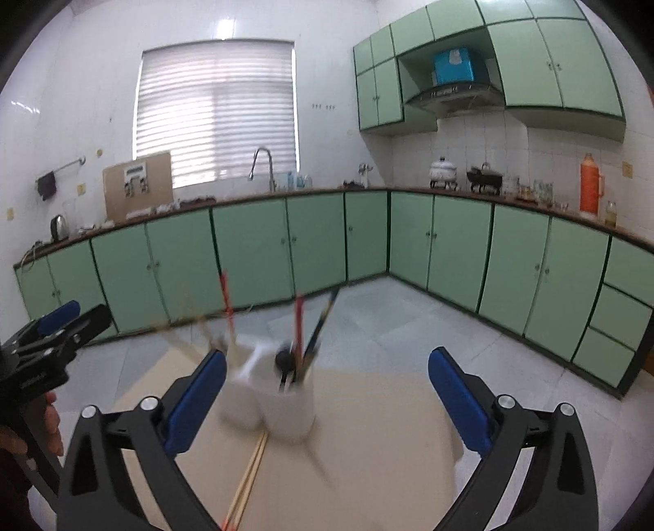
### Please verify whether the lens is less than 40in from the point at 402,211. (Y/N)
N.

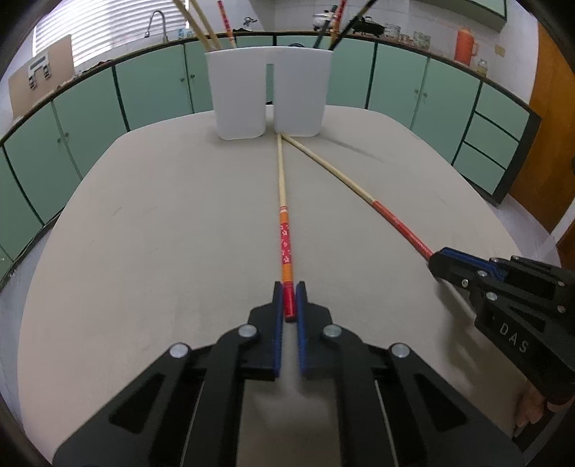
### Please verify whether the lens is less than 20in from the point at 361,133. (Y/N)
Y.

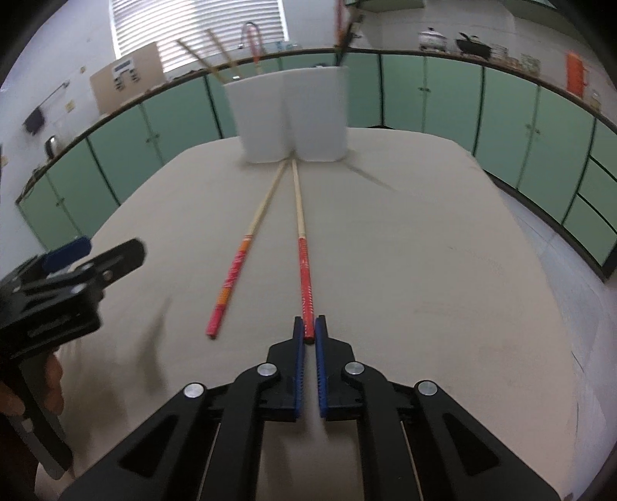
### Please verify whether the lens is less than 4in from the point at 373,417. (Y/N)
Y.

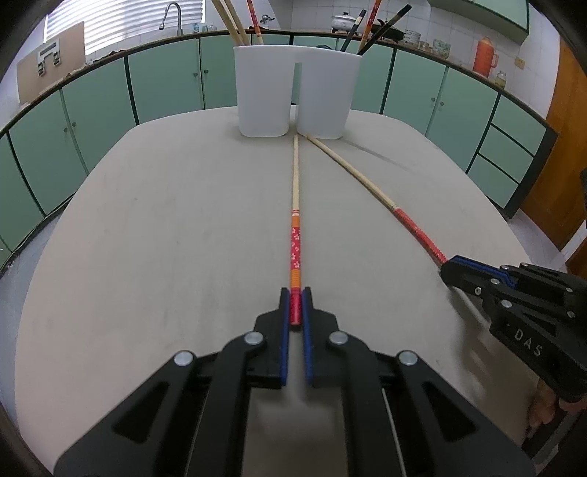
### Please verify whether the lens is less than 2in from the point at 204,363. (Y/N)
N.

